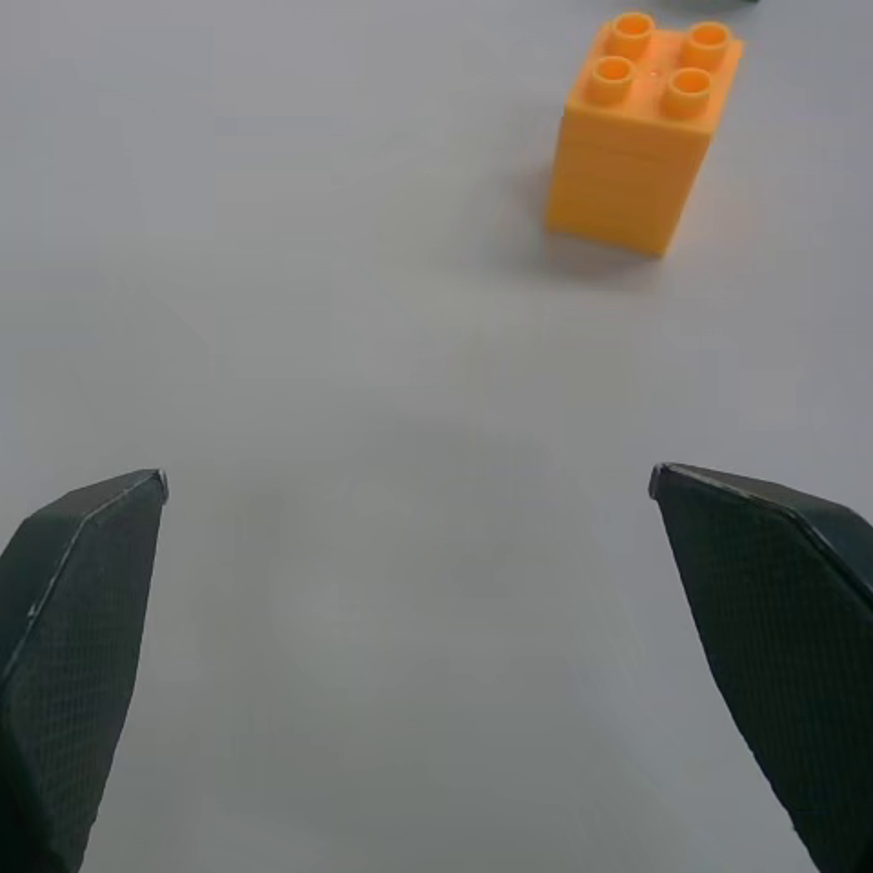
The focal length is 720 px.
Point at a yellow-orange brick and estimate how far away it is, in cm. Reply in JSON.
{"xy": [650, 124], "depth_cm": 14.6}
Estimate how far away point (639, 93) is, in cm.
14.9
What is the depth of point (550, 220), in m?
0.170
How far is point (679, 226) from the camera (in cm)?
17.0
